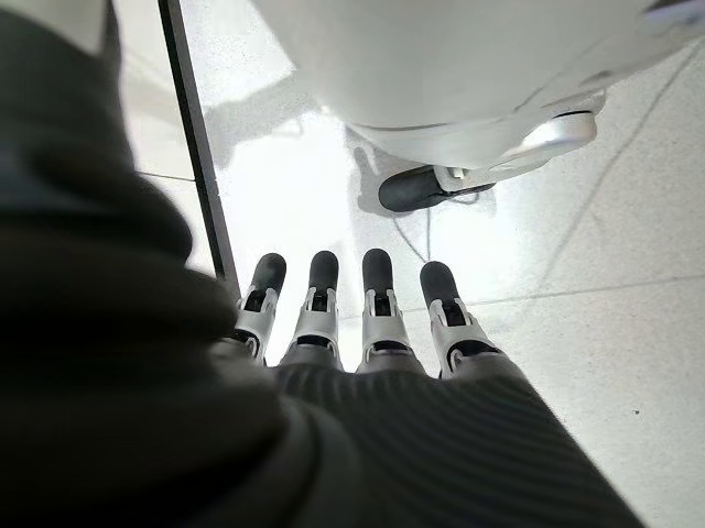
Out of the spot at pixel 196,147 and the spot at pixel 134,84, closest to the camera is the spot at pixel 134,84.
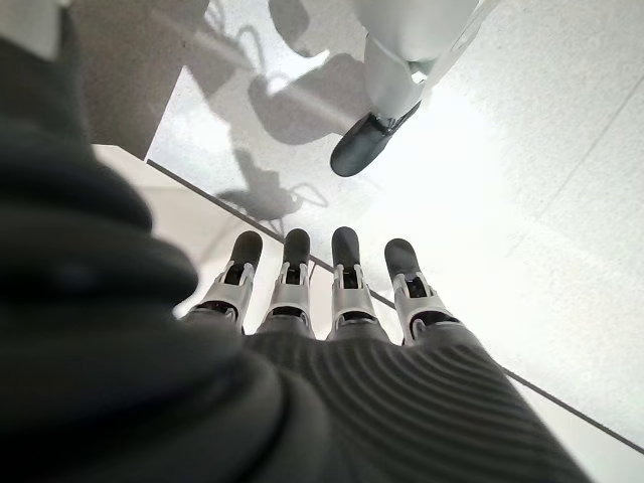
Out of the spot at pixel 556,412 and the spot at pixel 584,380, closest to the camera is the spot at pixel 556,412.
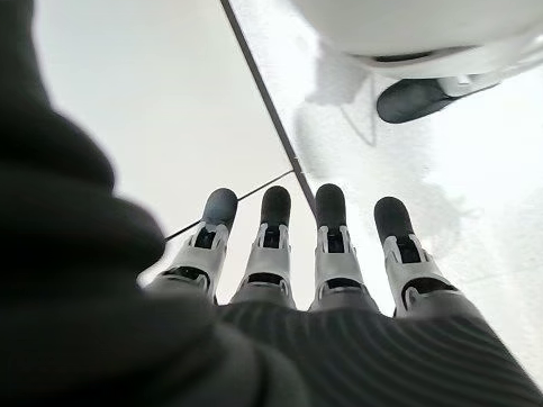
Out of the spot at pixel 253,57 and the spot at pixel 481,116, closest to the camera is the spot at pixel 481,116.
